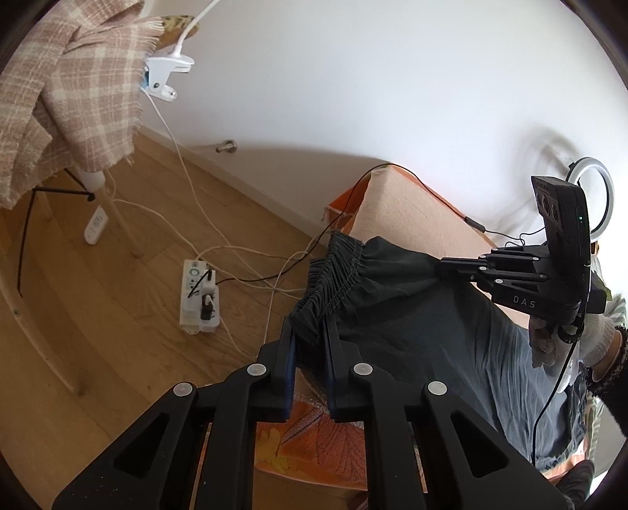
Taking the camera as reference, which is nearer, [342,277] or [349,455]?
[349,455]

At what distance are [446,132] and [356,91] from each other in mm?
260

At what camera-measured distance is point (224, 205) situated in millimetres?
726

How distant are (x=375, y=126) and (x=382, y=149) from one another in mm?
67

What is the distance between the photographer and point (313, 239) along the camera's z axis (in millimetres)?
806

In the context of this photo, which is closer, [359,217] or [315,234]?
[359,217]

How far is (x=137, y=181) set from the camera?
63.1 centimetres

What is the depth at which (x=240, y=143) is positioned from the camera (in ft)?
2.360

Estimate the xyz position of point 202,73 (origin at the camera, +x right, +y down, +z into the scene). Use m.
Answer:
(-0.385, -0.673, 0.606)

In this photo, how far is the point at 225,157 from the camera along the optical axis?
0.765m

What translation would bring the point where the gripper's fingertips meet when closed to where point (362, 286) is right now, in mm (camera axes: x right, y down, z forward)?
(36, -18, 30)

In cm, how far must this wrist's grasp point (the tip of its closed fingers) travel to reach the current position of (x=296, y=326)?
2.3

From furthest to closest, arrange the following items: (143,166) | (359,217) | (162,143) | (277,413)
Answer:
(162,143)
(143,166)
(359,217)
(277,413)

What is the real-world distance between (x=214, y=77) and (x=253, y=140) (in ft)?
0.977

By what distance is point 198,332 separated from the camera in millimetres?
439

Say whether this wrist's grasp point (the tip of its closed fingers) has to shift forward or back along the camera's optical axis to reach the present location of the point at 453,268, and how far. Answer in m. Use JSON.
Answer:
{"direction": "forward", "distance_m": 0.073}

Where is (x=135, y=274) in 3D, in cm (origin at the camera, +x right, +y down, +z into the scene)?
(-40.1, 3.0, 44.9)

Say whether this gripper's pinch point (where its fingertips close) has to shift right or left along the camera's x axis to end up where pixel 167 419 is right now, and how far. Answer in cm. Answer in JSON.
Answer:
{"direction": "left", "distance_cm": 4.2}

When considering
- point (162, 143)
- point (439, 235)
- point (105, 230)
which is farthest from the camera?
point (162, 143)

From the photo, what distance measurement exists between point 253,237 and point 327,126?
0.385 metres

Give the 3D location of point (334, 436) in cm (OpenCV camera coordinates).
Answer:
(1.3, 9.6, 10.7)

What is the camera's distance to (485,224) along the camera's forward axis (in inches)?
22.83

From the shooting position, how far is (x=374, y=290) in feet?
0.533

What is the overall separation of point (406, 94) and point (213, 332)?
28.80 inches

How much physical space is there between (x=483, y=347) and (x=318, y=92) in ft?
2.244

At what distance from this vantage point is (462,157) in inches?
20.11

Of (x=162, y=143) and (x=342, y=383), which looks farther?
(x=162, y=143)
